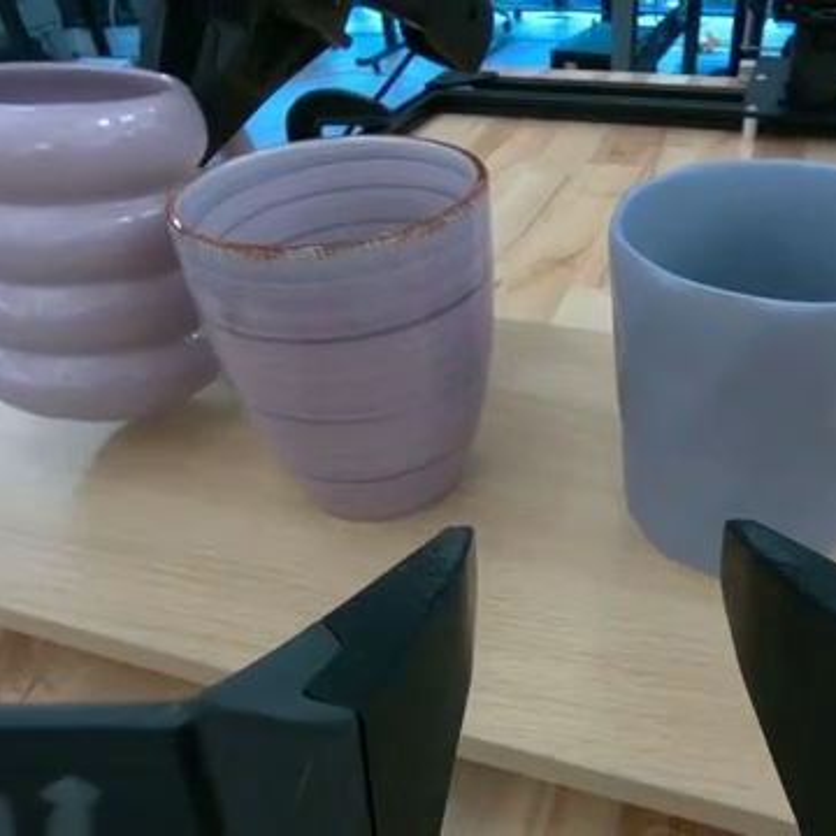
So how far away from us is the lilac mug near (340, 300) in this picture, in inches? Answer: 7.3 in.
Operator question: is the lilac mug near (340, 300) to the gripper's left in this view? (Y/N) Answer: Y.
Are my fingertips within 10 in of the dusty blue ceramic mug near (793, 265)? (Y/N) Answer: Y.
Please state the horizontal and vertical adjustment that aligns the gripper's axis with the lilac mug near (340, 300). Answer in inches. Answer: Left: 2.2 in; up: 0.8 in.
